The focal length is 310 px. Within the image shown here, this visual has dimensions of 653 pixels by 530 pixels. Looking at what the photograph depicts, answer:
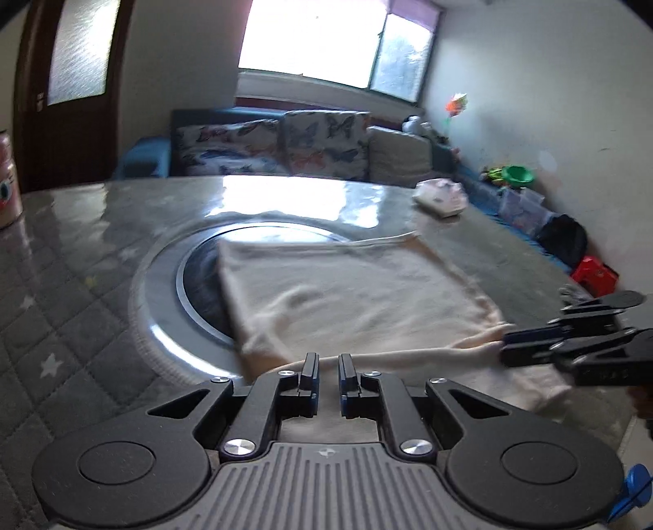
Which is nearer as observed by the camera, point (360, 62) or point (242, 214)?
point (242, 214)

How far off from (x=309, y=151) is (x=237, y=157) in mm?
480

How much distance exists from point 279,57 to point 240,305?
2787 mm

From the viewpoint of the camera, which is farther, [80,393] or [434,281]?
[434,281]

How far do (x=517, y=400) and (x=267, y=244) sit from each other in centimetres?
30.9

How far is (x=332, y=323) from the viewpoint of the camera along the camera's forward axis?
0.869 ft

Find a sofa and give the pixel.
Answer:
(285, 151)

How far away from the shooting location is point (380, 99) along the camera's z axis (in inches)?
102.53

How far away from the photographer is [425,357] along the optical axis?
0.217 meters

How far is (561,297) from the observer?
1.389ft

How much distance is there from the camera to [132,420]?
6.1 centimetres

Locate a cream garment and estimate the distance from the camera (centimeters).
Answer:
(351, 302), 29.6 centimeters

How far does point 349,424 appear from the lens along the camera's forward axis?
0.561ft

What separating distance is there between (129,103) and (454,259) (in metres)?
1.988

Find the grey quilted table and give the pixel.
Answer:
(73, 294)

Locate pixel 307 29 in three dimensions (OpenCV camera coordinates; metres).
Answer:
(-0.194, -2.336, 2.006)

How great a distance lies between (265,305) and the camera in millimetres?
264

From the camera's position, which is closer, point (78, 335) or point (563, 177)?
point (78, 335)

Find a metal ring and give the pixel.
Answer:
(191, 285)

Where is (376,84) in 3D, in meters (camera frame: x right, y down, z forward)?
(0.496, -2.097, 2.595)

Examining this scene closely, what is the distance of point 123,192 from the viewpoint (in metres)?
0.417
